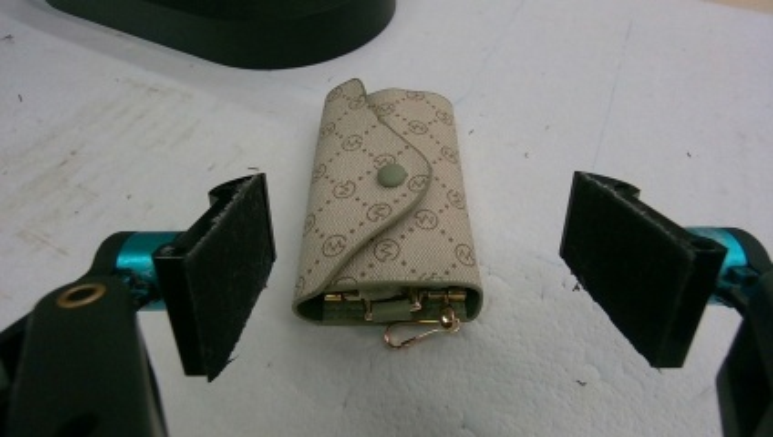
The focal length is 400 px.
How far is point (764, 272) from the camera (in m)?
0.073
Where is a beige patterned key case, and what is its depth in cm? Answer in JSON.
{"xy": [387, 268], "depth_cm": 12.5}
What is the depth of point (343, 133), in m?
0.159
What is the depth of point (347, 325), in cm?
13.9
